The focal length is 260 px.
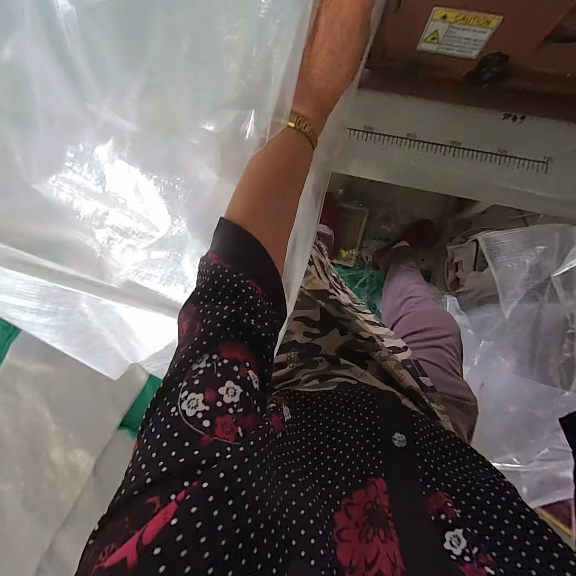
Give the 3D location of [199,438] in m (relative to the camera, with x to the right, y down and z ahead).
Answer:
(-0.050, 0.085, 0.146)

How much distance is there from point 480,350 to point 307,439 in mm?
692

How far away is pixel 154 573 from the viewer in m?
0.100

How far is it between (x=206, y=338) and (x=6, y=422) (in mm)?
1460

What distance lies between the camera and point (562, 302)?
533mm

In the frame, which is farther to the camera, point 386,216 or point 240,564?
point 386,216

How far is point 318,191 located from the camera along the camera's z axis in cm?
29.9

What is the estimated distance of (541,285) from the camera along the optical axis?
585 millimetres

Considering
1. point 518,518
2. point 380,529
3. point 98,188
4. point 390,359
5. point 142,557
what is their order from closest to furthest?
point 142,557, point 380,529, point 518,518, point 98,188, point 390,359

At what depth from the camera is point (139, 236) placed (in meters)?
0.291

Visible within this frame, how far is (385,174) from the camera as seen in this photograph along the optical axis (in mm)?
321

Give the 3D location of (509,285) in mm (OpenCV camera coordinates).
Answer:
(546, -6, 637)

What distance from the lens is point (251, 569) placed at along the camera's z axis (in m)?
0.127

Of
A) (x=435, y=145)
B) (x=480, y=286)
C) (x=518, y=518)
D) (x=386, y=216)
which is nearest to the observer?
(x=518, y=518)

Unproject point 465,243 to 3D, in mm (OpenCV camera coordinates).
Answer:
(601, -149, 876)

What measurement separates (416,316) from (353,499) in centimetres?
46.8

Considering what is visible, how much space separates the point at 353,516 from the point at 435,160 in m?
0.366

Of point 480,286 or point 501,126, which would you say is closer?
point 501,126

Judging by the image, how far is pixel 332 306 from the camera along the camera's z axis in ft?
1.532

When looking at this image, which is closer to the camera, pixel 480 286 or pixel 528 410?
pixel 528 410

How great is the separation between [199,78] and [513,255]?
697mm

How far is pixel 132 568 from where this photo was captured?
0.322 feet

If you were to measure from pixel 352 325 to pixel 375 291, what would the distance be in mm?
546
